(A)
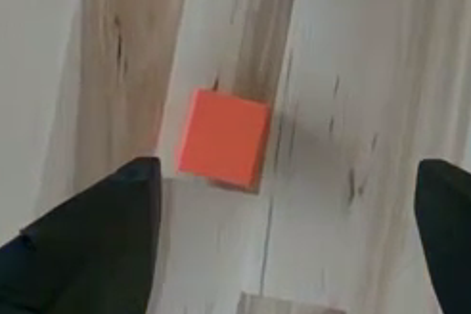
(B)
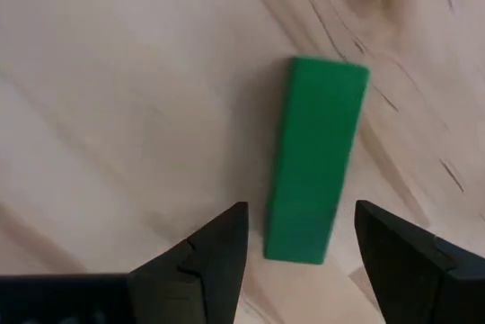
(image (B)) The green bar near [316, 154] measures 2.7 cm across.
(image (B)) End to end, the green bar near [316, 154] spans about 7.9 cm.
